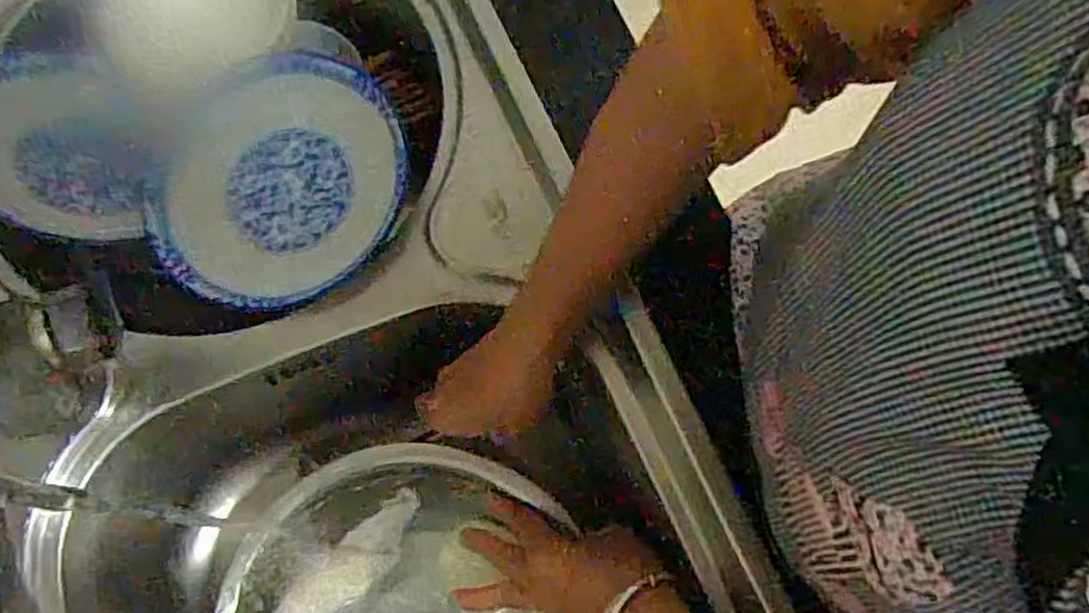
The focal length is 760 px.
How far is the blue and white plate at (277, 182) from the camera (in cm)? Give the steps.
Opposite edges: (147, 191), (408, 191)
Real size ≈ 17.0 cm
Size in pixels = 408 - 147 = 261 px
Depth = focal length × real size / size in pixels = 760 × 17.0 / 261 = 49.5 cm
